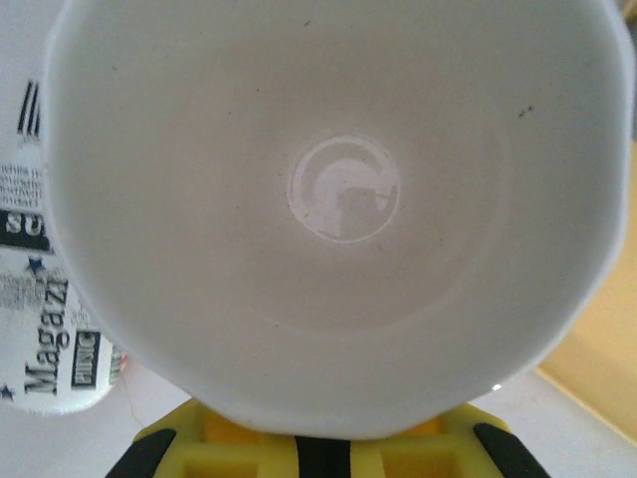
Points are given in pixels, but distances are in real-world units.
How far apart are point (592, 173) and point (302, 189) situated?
0.297ft

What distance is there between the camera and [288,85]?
10.7cm

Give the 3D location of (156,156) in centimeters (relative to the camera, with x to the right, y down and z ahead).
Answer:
(-3.6, -1.8, 8.7)

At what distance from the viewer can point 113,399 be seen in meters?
0.20

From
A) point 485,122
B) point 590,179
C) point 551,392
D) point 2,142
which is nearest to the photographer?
point 590,179

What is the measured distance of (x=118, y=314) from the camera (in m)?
0.06

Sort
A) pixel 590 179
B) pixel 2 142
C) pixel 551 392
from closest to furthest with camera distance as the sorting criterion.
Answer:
pixel 590 179, pixel 2 142, pixel 551 392

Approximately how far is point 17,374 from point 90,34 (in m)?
0.16

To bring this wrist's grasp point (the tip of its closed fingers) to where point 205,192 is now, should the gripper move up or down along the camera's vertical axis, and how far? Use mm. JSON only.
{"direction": "up", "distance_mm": 47}

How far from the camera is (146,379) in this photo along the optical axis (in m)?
0.20

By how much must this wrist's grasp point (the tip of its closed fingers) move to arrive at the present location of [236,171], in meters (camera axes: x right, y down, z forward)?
(-0.025, -0.054, 0.018)

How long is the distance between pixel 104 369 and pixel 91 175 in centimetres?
13.6

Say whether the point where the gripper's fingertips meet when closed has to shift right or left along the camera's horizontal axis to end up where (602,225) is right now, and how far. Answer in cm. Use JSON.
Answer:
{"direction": "right", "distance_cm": 4.1}

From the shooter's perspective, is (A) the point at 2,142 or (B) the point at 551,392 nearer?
(A) the point at 2,142

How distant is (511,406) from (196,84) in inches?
8.24

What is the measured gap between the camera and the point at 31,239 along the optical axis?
0.16 meters

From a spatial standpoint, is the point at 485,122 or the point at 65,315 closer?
the point at 485,122

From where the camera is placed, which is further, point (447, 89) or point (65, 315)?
point (65, 315)

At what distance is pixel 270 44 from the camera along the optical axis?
0.09 meters

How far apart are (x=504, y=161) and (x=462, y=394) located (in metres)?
0.05

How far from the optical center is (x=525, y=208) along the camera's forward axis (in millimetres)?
76

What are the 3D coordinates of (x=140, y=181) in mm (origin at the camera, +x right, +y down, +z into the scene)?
(-38, -12, 83)

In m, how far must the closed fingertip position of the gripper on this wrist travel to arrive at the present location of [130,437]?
0.16

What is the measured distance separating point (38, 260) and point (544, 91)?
0.19 m

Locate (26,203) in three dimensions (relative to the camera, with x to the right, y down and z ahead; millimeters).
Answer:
(-122, -15, 162)

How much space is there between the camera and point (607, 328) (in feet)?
0.65

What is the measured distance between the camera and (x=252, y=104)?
0.346 ft
